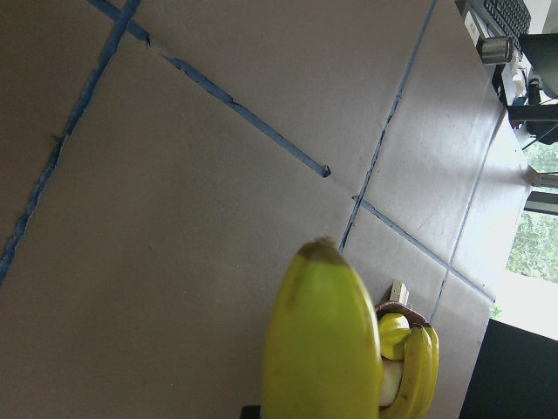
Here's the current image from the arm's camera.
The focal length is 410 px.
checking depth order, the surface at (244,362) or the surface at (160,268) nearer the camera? The surface at (160,268) is nearer the lens.
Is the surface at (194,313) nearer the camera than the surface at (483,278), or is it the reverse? Pretty sure it's the surface at (194,313).
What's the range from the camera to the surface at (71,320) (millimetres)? Looks like 341 mm.
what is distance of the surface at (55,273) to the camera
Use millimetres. The camera is 325 mm from the surface at (55,273).
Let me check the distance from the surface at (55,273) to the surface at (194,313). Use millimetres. Roughly 150 mm in a straight line.
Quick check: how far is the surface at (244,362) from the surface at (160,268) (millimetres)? Best guess: 180 mm.
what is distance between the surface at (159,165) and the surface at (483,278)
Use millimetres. Roughly 974 mm in a straight line.
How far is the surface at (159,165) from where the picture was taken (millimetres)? Its depth is about 372 mm.
